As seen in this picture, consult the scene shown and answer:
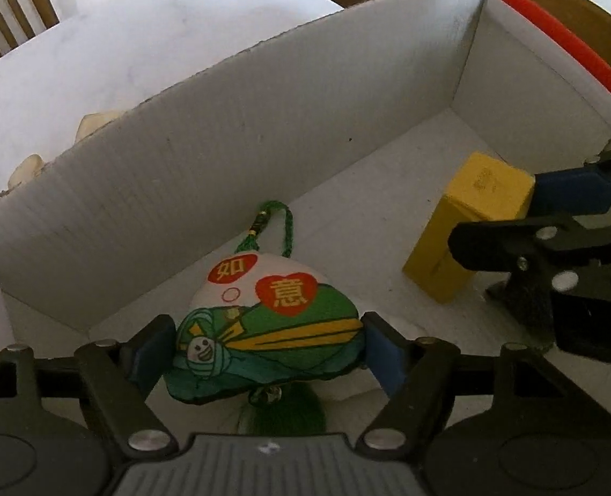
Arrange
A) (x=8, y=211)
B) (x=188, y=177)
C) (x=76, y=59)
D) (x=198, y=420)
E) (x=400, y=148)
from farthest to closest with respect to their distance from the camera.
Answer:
(x=76, y=59), (x=400, y=148), (x=198, y=420), (x=188, y=177), (x=8, y=211)

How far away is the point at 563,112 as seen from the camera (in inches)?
6.82

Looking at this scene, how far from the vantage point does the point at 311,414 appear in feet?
0.539

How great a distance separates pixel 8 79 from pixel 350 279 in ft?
1.203

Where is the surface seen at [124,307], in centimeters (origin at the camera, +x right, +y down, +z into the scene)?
(-9.8, 3.3, 20.1)

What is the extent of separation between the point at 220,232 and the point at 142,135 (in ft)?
0.279

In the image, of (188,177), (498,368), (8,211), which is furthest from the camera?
(188,177)

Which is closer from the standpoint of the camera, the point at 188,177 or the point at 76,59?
the point at 188,177

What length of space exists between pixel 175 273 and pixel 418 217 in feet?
0.457

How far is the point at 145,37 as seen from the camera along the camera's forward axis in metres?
0.296

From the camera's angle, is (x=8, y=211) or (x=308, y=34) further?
(x=308, y=34)

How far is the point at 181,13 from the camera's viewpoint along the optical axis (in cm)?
30.9

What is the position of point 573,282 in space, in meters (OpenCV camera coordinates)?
(0.063, 0.009, 0.078)

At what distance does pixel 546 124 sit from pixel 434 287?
11.3 cm

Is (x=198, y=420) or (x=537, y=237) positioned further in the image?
(x=198, y=420)

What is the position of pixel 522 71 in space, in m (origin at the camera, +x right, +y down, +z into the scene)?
(0.122, -0.095, 0.183)

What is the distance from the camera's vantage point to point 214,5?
31.2cm

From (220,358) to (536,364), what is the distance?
0.101 meters

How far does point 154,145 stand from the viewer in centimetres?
13.5

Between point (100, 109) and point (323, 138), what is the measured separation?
18.4 cm

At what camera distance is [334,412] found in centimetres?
17.8

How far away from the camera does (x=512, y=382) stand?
3.03 inches

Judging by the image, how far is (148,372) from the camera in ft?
0.373
